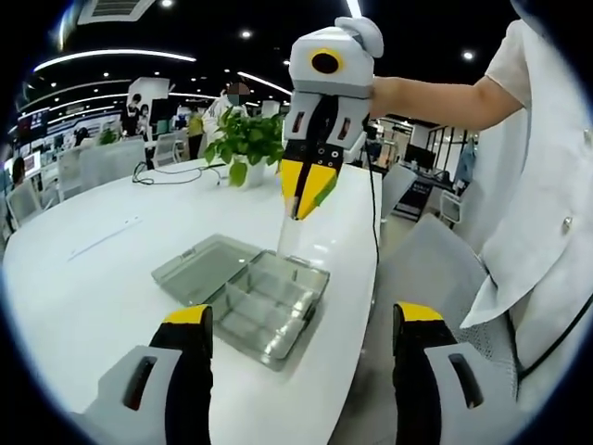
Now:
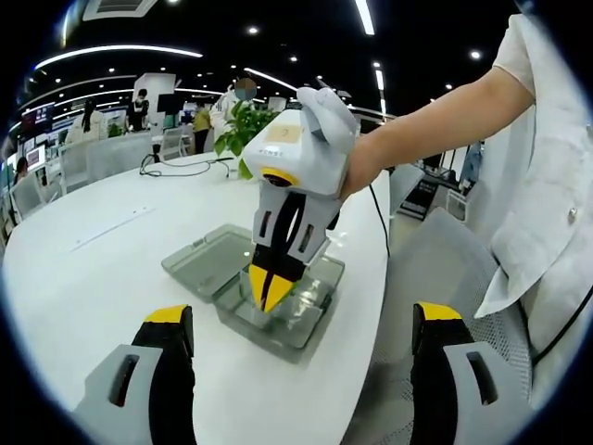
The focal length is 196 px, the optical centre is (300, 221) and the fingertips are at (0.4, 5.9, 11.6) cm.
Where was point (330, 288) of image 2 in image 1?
[314, 298]
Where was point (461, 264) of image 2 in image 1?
[450, 274]
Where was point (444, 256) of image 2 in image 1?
[432, 265]
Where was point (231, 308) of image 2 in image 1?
[217, 318]
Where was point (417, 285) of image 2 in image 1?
[405, 293]
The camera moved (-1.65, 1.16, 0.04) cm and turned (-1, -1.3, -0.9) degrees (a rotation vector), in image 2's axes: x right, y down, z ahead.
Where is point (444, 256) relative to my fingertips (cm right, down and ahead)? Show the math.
Same point in image 1: (432, 265)
Lens distortion: too large to triangulate
Depth ~ 24.2 cm
Right of the camera ~ 22.4 cm
Down from the camera ~ 5.5 cm
Offset = (right, down, depth) - fingertips = (22.4, 5.5, 24.2) - (0.4, 5.9, 11.6) = (22.0, -0.4, 12.6) cm
If I closed now, would that point be between the fingertips? no
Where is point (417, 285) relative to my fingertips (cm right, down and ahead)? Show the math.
Same point in image 1: (405, 293)
Lens distortion: too large to triangulate
Depth ~ 25.8 cm
Right of the camera ~ 18.5 cm
Down from the camera ~ 10.1 cm
Offset = (right, down, depth) - fingertips = (18.5, 10.1, 25.8) - (0.4, 5.9, 11.6) = (18.1, 4.2, 14.2) cm
If I closed now, would that point be between the fingertips? no
